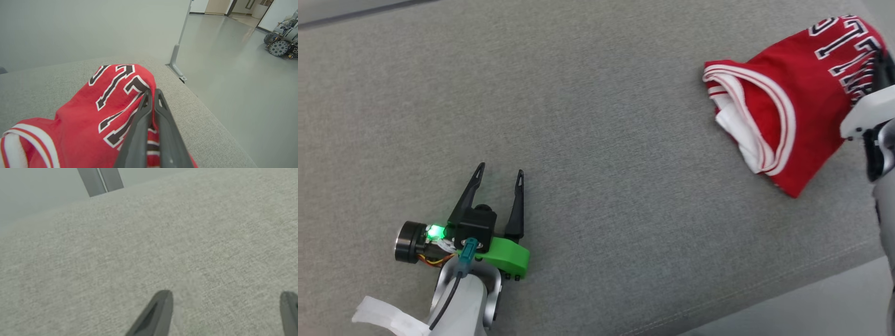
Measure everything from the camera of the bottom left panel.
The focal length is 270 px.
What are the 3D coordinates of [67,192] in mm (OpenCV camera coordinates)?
(-156, -116, 607)

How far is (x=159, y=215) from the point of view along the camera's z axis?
0.22 m

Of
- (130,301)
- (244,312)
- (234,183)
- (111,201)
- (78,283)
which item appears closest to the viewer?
(244,312)

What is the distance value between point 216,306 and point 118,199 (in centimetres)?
17.6

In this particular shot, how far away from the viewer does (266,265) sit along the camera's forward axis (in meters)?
0.14

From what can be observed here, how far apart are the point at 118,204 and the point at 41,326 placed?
143 mm

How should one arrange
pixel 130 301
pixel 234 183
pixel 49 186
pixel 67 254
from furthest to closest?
pixel 49 186, pixel 234 183, pixel 67 254, pixel 130 301

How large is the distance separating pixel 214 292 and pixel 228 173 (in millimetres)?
174

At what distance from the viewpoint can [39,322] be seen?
0.15 meters

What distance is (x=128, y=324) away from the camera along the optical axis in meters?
0.14

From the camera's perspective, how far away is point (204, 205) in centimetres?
21.9

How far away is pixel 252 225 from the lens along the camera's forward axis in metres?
0.18

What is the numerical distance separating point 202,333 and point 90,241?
0.12 metres

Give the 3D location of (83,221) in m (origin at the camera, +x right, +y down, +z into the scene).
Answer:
(-0.052, -0.024, 0.247)

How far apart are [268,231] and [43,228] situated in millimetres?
186

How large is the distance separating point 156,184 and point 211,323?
7.83 inches

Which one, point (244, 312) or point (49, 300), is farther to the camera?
point (49, 300)

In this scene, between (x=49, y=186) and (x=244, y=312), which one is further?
(x=49, y=186)

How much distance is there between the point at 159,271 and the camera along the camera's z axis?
0.16 metres

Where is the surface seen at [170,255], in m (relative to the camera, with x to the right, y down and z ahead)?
(0.013, 0.002, 0.172)

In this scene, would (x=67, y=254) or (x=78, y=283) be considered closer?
(x=78, y=283)

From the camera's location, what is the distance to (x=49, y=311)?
6.24 inches

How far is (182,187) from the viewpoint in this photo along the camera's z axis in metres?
0.27
